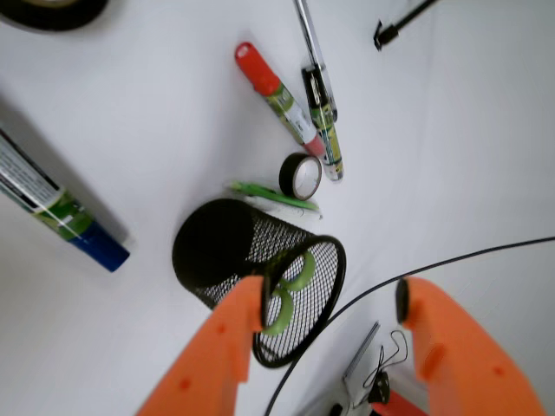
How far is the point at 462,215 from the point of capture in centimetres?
57.8

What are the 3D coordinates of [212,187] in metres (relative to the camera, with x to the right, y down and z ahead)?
(-0.059, -0.020, 0.234)

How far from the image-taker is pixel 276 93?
231 millimetres

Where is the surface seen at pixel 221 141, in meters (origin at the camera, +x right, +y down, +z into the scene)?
(-0.051, -0.055, 0.227)

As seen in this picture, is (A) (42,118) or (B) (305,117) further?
(B) (305,117)

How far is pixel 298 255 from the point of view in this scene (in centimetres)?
16.7

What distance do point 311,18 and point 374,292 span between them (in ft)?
1.674

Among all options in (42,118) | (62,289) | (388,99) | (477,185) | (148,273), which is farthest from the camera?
(477,185)

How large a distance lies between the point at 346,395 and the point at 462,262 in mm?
390

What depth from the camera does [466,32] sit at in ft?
1.404

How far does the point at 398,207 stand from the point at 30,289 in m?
0.539

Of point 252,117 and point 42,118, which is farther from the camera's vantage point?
point 252,117

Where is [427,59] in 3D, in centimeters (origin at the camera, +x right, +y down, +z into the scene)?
(21.8, -23.9, 46.0)

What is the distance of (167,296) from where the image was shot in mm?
236

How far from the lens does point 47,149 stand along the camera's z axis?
0.495ft

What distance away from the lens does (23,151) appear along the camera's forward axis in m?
0.144

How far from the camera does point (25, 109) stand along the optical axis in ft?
0.459

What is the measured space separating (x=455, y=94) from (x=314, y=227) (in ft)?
1.107

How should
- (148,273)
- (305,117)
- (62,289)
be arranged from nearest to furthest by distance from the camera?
(62,289) < (148,273) < (305,117)

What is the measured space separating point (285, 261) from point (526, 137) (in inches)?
19.46

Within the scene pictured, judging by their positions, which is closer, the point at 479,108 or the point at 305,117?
the point at 305,117

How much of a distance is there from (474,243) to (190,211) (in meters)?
0.586

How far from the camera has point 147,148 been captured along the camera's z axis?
18.8 cm
